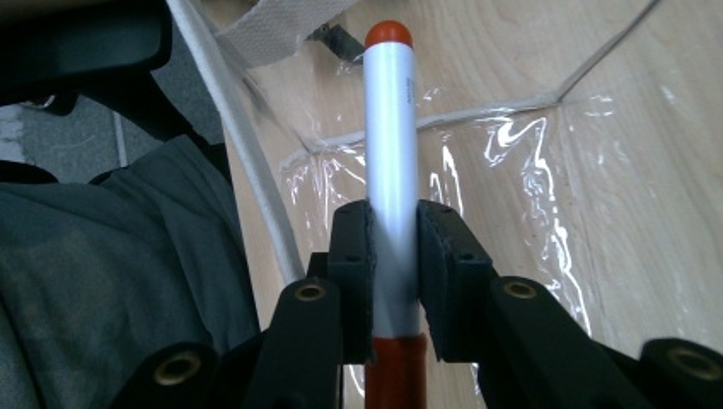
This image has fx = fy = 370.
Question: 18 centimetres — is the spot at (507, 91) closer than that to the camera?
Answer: no

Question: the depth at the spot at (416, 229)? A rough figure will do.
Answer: 11 centimetres

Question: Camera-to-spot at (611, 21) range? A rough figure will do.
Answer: 29 centimetres

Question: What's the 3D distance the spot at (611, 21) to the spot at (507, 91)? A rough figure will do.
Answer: 10 centimetres

